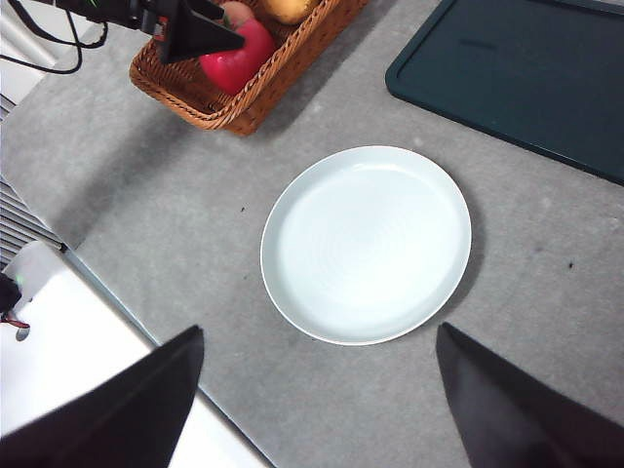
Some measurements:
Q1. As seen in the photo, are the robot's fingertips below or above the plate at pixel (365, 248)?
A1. below

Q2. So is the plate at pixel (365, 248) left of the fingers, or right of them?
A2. right

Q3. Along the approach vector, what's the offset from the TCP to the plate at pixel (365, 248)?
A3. about 0.253 m

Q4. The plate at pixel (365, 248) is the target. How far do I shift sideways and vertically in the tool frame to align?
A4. right by 0.040 m, then down by 0.081 m

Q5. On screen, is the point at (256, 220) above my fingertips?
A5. yes

